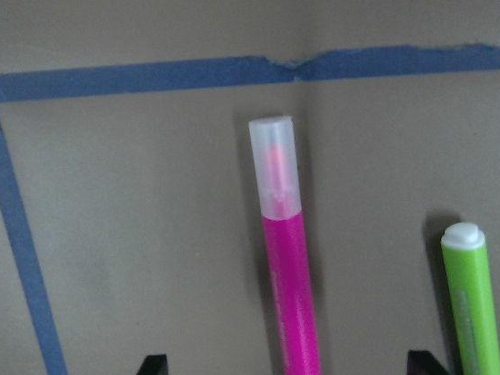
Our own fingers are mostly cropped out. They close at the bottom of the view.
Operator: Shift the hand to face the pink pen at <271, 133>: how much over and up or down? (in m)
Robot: 0.006 to the left / 0.087 up
